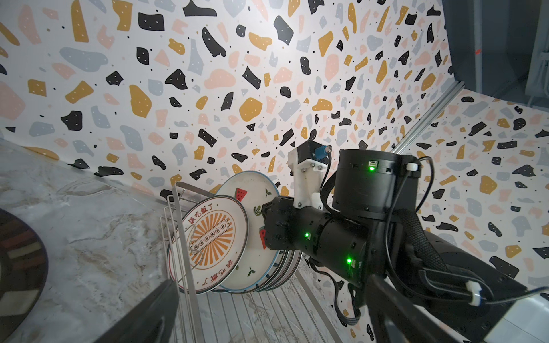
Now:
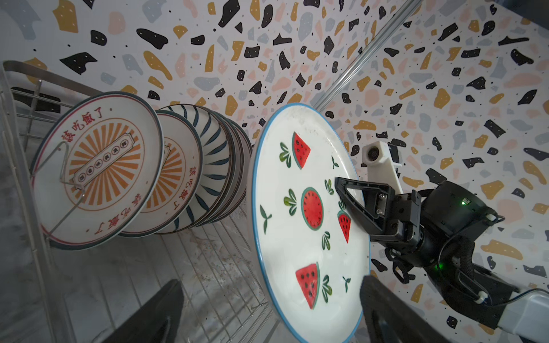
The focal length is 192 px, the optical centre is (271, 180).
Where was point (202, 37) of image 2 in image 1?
[268, 153]
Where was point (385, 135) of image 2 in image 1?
[432, 219]
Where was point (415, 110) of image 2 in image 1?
[460, 195]
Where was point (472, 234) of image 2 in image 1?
moved
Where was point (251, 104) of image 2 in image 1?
hidden
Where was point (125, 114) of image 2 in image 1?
[225, 208]
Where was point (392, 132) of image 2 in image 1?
[439, 215]
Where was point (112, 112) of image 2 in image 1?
[218, 206]
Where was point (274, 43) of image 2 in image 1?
hidden
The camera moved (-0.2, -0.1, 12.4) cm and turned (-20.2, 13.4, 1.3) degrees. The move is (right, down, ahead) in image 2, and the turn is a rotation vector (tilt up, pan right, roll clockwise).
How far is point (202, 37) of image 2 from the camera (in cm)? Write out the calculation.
Match in image 1: (268, 153)
Lens distortion: small, but non-square pixels can throw off triangulation
Estimated depth ≈ 41.1 cm
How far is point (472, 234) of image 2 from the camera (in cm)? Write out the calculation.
Match in image 1: it moved, so can't triangulate
Estimated depth ≈ 25.7 cm
